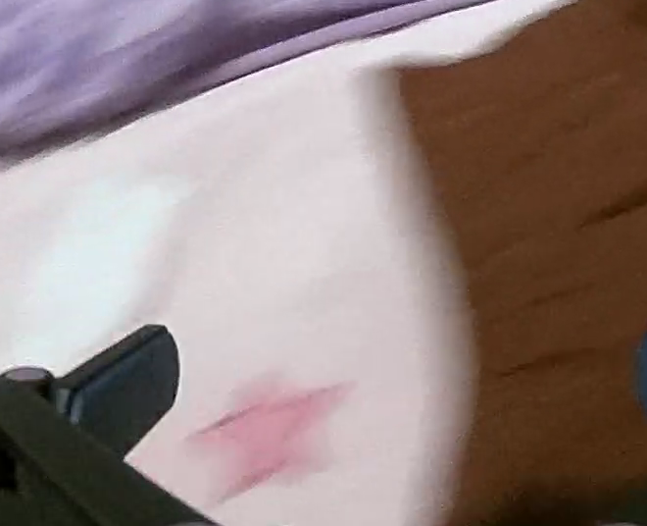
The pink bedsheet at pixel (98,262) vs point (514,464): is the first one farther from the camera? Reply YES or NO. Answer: YES
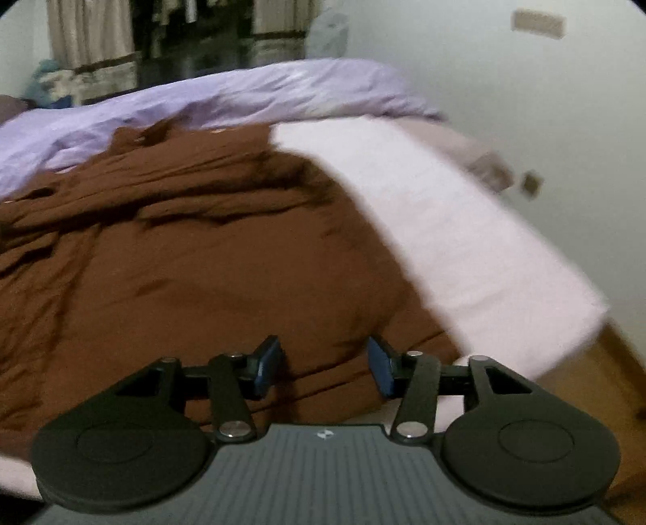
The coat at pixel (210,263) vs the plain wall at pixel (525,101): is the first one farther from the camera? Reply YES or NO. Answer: NO
